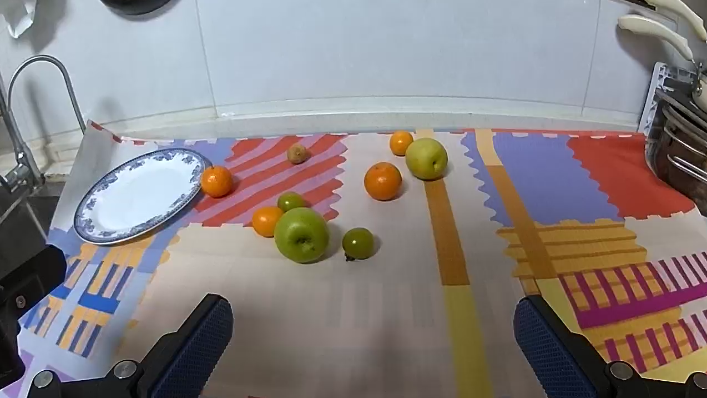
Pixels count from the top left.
Q: Is a gripper opening of 12 centimetres too small to fit around the green apple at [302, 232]? Return a boolean.
A: false
Q: To reach where the green apple sits, must the plate at [151, 187] move closer to the camera or farther from the camera?
A: closer
Q: In this wrist-camera shot, is the plate at [151, 187] to the right or the left of the green apple?
A: left
Q: If the plate at [151, 187] marks the destination, how far should the small lime at [357, 239] travel left/right, up/down and forward/back as the camera sees it? Answer in centimetres. Use signs: + is right and up and forward.
A: [-30.4, 5.1, 11.5]
